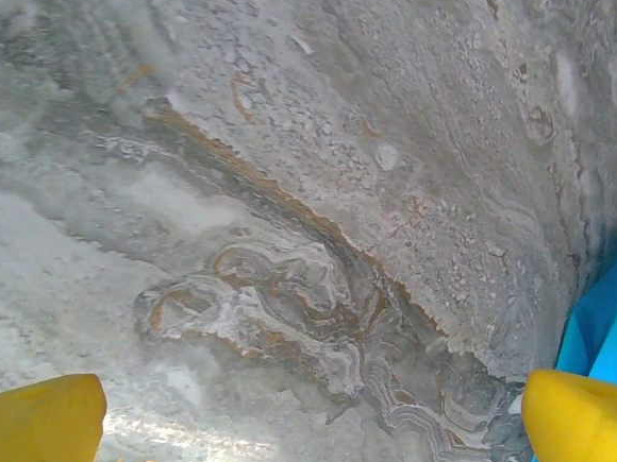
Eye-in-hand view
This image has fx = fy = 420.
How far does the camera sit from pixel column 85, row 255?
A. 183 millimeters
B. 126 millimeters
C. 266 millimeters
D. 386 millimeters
B
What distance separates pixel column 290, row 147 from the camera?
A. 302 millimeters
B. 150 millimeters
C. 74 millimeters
B
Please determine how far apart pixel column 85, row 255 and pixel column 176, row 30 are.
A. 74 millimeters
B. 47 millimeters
A
